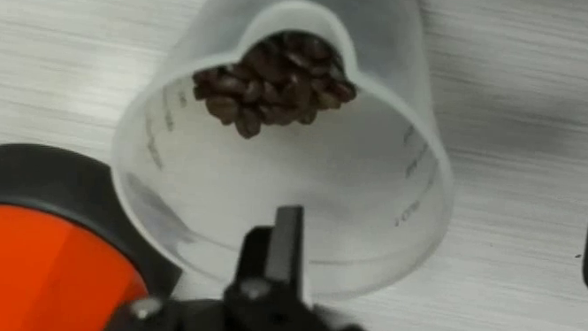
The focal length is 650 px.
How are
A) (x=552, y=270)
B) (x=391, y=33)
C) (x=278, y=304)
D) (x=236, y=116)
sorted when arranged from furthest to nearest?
(x=552, y=270) → (x=236, y=116) → (x=391, y=33) → (x=278, y=304)

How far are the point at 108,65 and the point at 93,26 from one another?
0.016 meters

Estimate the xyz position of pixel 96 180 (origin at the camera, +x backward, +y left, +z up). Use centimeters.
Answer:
(-28.1, 8.4, -0.6)

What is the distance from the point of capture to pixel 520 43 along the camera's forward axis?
0.212 metres

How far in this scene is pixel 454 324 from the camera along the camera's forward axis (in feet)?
1.053

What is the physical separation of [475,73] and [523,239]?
0.293 feet

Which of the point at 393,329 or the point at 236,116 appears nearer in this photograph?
the point at 236,116

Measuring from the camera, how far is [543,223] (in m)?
0.266

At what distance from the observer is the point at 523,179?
25.1 centimetres

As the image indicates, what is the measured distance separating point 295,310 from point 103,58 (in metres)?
0.160

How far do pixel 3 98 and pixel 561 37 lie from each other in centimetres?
21.2

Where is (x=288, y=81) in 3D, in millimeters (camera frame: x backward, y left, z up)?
(-198, 1, 25)

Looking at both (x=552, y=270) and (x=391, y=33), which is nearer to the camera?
(x=391, y=33)

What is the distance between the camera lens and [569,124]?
9.07 inches

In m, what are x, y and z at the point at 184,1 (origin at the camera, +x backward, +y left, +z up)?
(-0.221, 0.037, 0.056)

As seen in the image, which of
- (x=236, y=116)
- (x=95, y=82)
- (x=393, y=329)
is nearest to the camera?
(x=236, y=116)

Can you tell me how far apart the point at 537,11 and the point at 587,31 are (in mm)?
18

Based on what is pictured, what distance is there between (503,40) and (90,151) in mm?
173

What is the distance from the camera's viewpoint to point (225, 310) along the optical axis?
0.402 ft

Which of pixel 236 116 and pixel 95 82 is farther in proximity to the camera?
pixel 95 82

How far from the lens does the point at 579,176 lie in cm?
24.5

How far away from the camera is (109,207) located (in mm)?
279

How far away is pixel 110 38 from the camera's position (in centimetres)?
23.7
